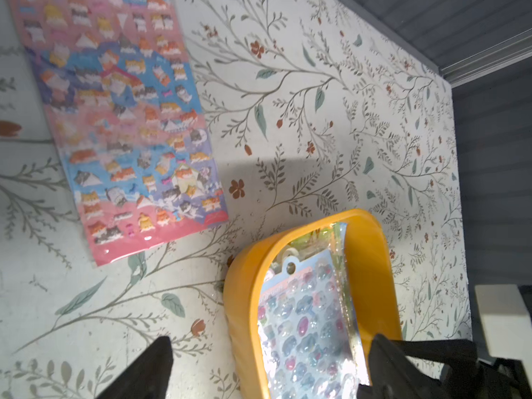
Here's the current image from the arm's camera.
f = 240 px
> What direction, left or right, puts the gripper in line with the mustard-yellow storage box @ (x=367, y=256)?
The mustard-yellow storage box @ (x=367, y=256) lies to the gripper's right.
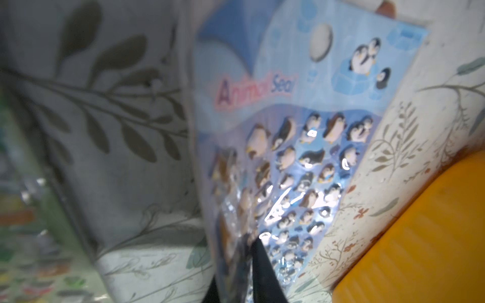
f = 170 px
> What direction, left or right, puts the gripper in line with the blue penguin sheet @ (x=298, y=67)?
The blue penguin sheet @ (x=298, y=67) lies to the gripper's right.
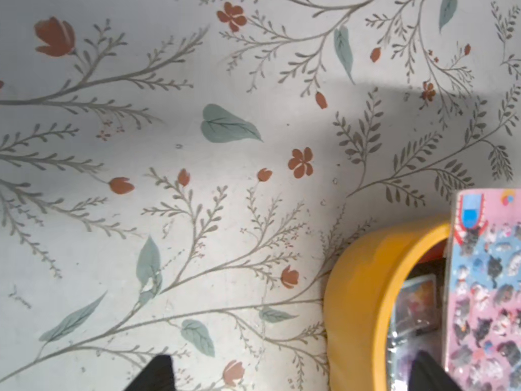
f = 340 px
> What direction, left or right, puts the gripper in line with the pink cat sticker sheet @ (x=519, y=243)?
The pink cat sticker sheet @ (x=519, y=243) lies to the gripper's right.
